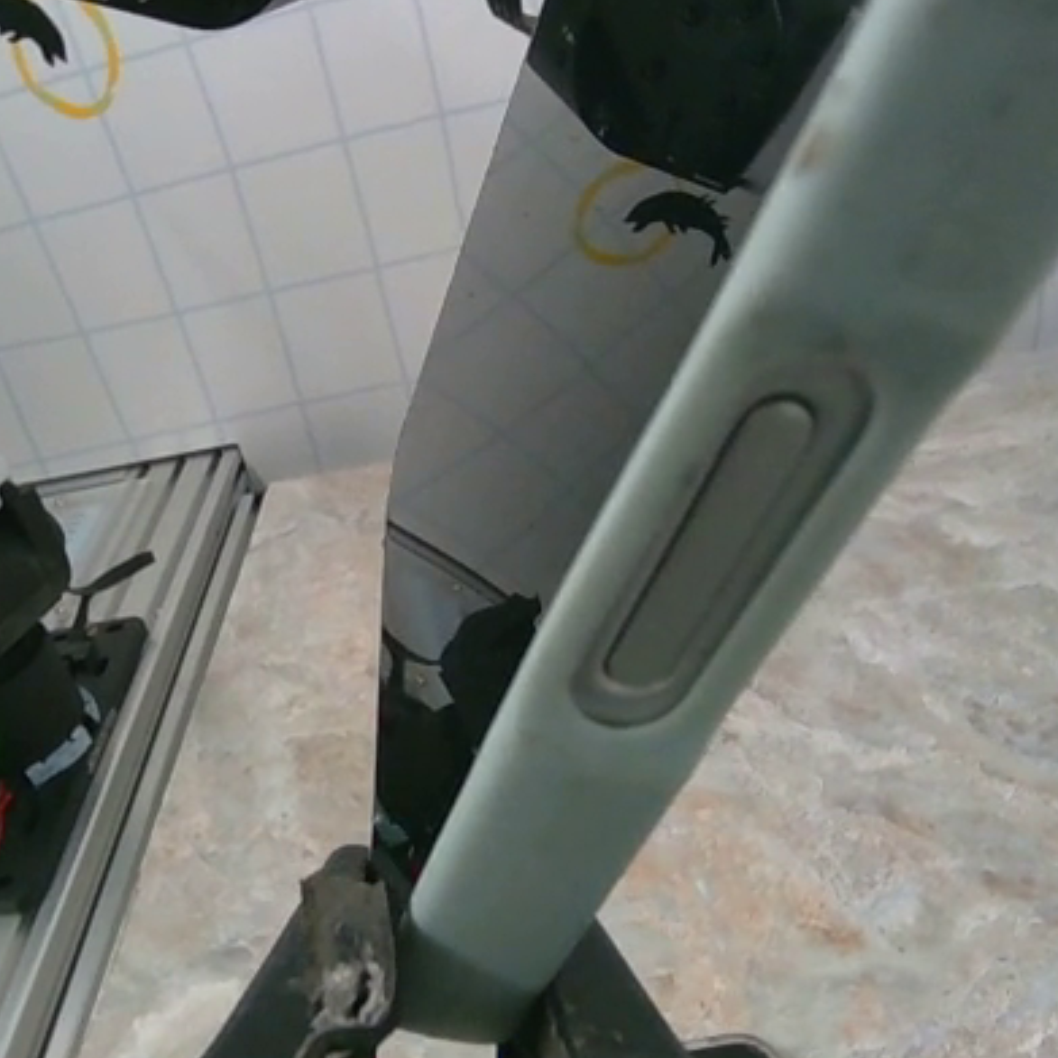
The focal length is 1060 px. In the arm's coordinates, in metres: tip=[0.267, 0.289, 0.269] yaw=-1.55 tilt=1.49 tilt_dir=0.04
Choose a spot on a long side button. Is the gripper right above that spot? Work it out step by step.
Long side button: pixel (704, 547)
Going straight down, the gripper lands: below the image
Gap right in the image ≈ 0.023 m
Gap up in the image ≈ -0.017 m (measured parallel to the ground, though from here the point appears above the landing spot)
Image right, in the arm's axes = (cos(yaw), sin(yaw)) = (cos(-1.55), sin(-1.55)) = (0.021, -1.000)
Image up, in the arm's axes = (-sin(yaw), cos(yaw)) = (1.000, 0.021)
Move = gap right * image right + gap up * image up = 0.023 * (0.021, -1.000) + (-0.017) * (1.000, 0.021) = (-0.017, -0.023) m
Goal = tip + move = (0.267, 0.289) + (-0.017, -0.023) = (0.250, 0.266) m
Length of the move = sqrt((-0.017)^2 + (-0.023)^2) = 0.029 m
Lined up (within 0.02 m)? 0.029 >= 0.02, so no
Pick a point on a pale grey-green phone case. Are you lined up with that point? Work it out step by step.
Pale grey-green phone case: pixel (953, 163)
Going straight down, the gripper lands: below the image
Gap right in the image ≈ 0.035 m
Gap up in the image ≈ -0.019 m (measured parallel to the ground, though from here the point appears above the landing spot)
Image right, in the arm's axes = (cos(yaw), sin(yaw)) = (cos(-1.55), sin(-1.55)) = (0.021, -1.000)
Image up, in the arm's axes = (-sin(yaw), cos(yaw)) = (1.000, 0.021)
Move = gap right * image right + gap up * image up = 0.035 * (0.021, -1.000) + (-0.019) * (1.000, 0.021) = (-0.018, -0.035) m
Goal = tip + move = (0.267, 0.289) + (-0.018, -0.035) = (0.249, 0.254) m
Length of the move = sqrt((-0.018)^2 + (-0.035)^2) = 0.039 m
Lined up (within 0.02 m)? 0.039 >= 0.02, so no
